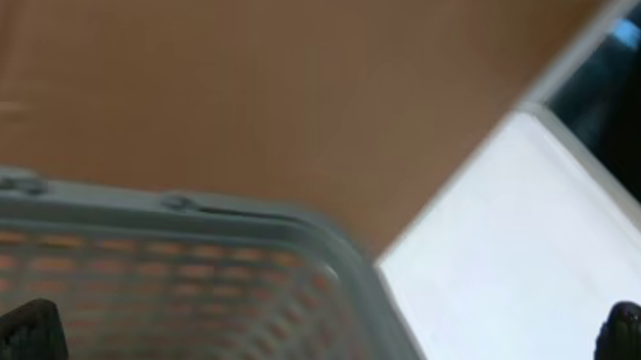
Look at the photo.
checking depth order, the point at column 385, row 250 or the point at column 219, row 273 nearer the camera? the point at column 219, row 273
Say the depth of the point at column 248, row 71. about 56.6 centimeters
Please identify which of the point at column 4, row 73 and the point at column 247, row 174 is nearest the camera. the point at column 4, row 73
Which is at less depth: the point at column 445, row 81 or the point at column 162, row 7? the point at column 162, row 7
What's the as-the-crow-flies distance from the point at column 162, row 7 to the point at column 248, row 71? about 11.3 centimeters
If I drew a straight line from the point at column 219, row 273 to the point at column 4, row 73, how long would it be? about 25.4 centimeters
